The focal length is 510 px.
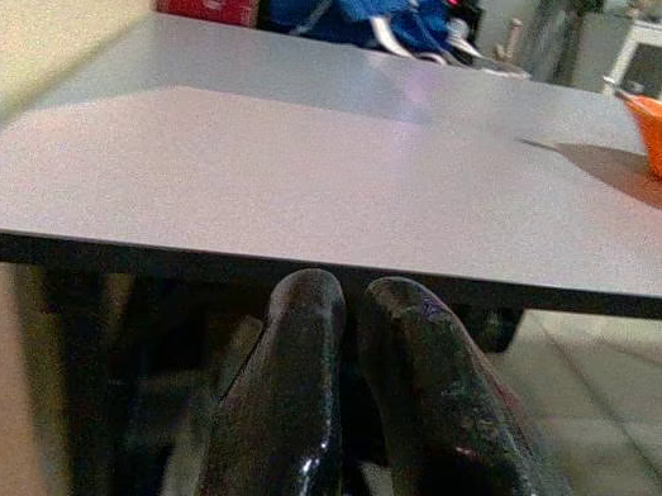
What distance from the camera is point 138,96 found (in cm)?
41.2

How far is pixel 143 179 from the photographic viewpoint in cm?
28.7

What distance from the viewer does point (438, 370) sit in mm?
67

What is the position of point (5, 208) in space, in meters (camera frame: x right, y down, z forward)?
(-0.153, -0.019, 0.233)

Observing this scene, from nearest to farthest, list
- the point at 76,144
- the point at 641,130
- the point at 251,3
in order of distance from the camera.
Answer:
the point at 76,144 → the point at 641,130 → the point at 251,3

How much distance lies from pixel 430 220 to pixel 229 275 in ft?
0.438

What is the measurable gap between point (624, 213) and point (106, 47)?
0.526 meters

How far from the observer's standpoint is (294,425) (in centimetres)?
5.9

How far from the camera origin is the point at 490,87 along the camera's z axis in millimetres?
785

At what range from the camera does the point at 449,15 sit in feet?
3.795

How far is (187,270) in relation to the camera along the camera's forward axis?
0.781ft

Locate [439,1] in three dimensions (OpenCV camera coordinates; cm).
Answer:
(21.5, -48.8, 101.8)

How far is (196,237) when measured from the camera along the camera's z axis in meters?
0.244

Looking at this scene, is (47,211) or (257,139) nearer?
(47,211)

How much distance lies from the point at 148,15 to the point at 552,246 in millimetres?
723

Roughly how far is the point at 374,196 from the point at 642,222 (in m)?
0.218

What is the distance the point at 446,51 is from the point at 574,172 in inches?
26.51

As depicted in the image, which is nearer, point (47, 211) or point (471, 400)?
point (471, 400)

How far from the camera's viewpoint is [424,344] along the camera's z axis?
0.234 ft

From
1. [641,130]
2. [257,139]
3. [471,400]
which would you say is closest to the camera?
[471,400]

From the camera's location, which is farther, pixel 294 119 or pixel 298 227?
pixel 294 119

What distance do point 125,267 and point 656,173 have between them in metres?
0.497

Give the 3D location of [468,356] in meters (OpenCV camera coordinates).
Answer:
(0.019, 0.015, 0.072)
